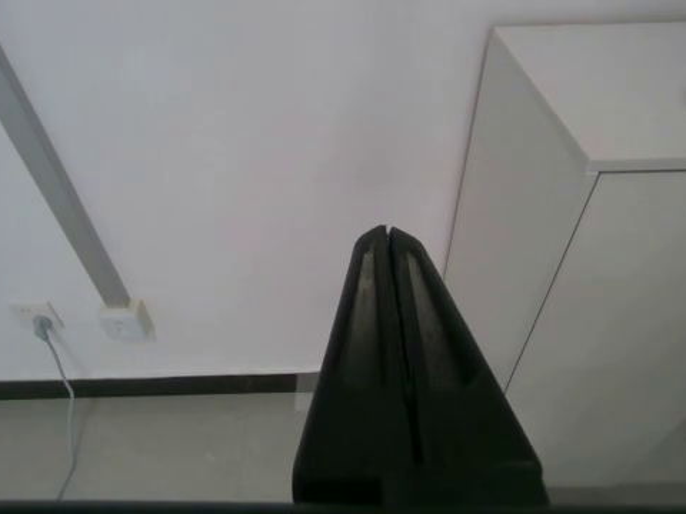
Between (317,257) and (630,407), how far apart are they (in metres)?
0.455

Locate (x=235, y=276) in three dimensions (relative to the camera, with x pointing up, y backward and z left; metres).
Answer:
(-0.031, -0.754, 0.173)

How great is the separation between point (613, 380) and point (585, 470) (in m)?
0.285

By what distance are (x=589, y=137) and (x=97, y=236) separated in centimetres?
64.8

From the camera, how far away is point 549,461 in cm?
65.1

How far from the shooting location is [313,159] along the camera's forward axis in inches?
23.89

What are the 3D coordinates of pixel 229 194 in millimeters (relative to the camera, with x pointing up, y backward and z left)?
(85, -644, 155)

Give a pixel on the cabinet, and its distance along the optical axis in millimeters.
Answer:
(638, 286), 374 millimeters

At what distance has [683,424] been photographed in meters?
0.790

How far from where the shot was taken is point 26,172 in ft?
2.007

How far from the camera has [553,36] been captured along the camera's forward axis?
448 millimetres

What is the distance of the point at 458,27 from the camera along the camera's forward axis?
1.647ft

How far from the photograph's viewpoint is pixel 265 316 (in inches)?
32.53

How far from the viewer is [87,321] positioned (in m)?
0.825

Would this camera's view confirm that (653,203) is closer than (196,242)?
Yes

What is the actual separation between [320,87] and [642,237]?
0.369 metres

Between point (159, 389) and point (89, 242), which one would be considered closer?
point (89, 242)

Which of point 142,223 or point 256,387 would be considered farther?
point 256,387
